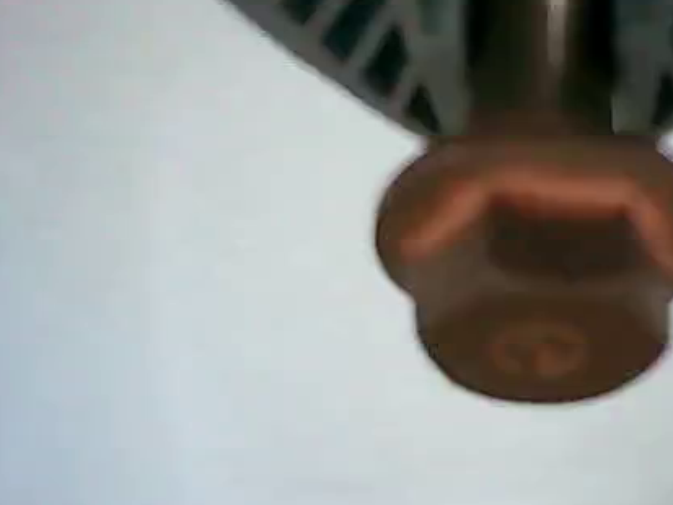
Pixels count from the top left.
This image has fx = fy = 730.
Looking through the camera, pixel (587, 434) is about 7.2 inches away.
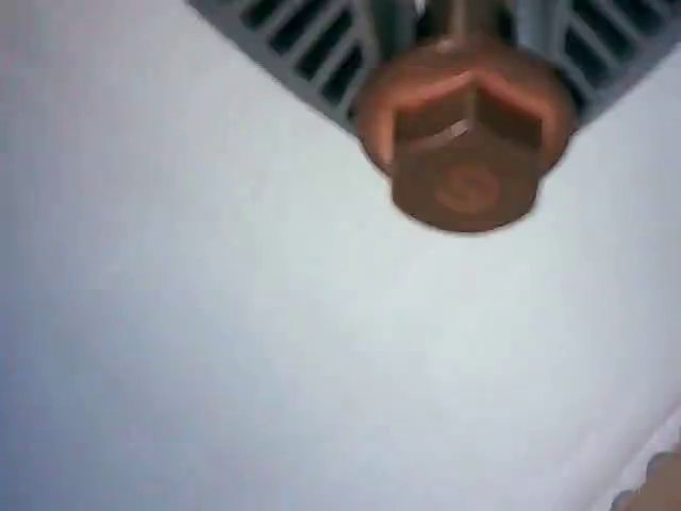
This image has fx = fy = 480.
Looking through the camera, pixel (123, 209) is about 13.1 inches away.
